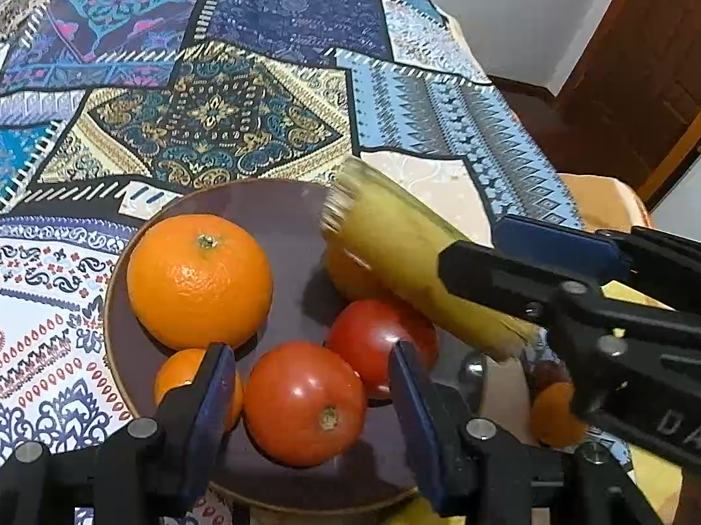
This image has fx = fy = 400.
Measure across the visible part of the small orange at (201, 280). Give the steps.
Actual size ≈ 6.1 cm
Edges: (127, 283), (272, 278)
Apparent size = √((272 − 127)² + (283 − 278)²) = 145 px
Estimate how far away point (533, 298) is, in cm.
9.8
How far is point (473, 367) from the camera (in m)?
0.194
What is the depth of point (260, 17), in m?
0.364
